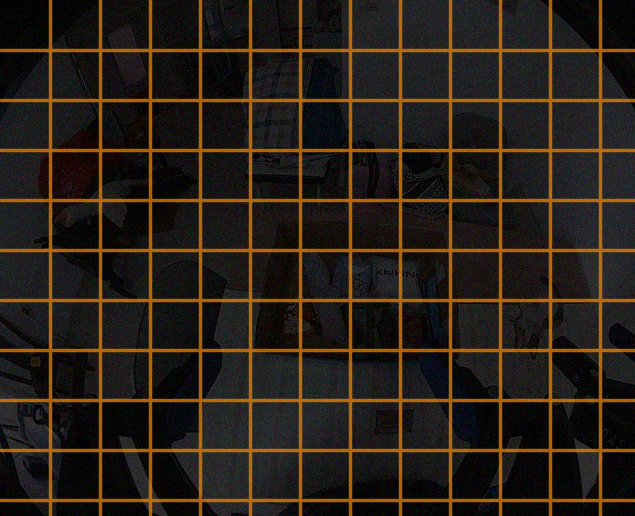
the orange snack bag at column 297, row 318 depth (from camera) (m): 0.423
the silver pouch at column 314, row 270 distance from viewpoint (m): 0.480
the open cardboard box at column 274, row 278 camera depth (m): 0.445
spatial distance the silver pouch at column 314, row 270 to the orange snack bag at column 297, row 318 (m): 0.105
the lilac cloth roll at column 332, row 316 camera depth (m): 0.423
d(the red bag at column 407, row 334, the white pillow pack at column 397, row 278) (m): 0.106
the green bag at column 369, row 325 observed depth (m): 0.407
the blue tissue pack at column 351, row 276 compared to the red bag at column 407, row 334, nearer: red bag
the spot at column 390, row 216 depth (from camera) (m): 0.600
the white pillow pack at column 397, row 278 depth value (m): 0.443
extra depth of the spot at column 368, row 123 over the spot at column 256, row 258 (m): 0.517
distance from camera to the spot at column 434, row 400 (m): 0.384
